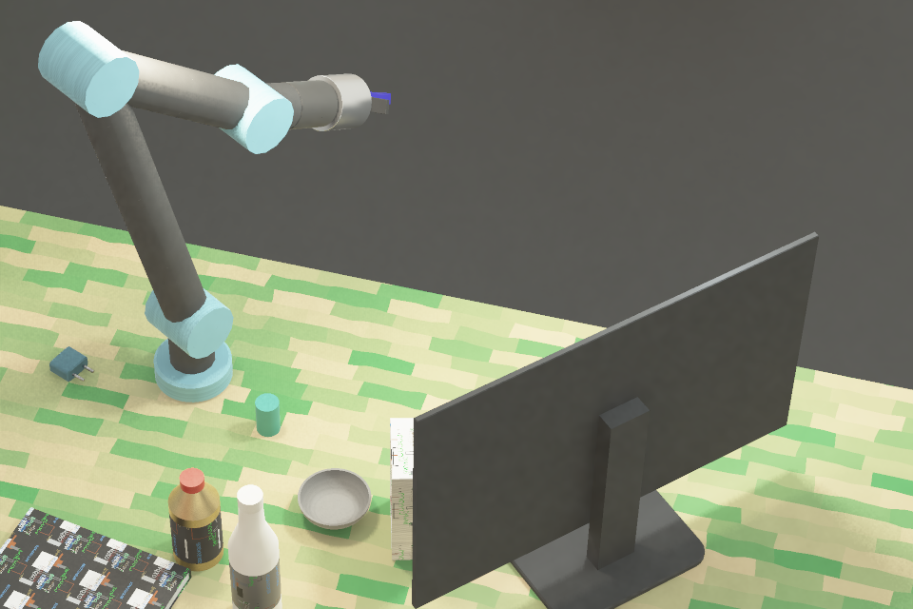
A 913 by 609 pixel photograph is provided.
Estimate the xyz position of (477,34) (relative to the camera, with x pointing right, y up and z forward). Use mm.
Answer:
(41, 511, 4862)

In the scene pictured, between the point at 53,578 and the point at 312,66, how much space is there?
183.1cm

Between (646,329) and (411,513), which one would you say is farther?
(411,513)

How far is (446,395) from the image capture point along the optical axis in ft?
11.123

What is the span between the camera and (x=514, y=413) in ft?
9.524

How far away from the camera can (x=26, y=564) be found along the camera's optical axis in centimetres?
316.5

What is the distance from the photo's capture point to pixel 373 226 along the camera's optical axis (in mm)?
4506

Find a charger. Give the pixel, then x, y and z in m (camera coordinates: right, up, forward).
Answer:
[69, 364], at (-0.510, -0.080, 3.389)

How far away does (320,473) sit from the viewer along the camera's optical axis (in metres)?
3.259

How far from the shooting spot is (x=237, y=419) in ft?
11.009

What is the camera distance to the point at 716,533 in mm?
3240

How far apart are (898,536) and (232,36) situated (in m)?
2.042

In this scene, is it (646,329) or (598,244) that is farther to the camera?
(598,244)

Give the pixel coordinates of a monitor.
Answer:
(607, 442)

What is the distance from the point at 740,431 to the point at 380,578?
48.5 centimetres

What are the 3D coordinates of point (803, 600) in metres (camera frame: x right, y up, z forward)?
(0.428, -0.366, 3.171)

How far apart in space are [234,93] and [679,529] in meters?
0.781

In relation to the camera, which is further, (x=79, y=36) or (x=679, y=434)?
(x=679, y=434)

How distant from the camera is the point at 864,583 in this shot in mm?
3190
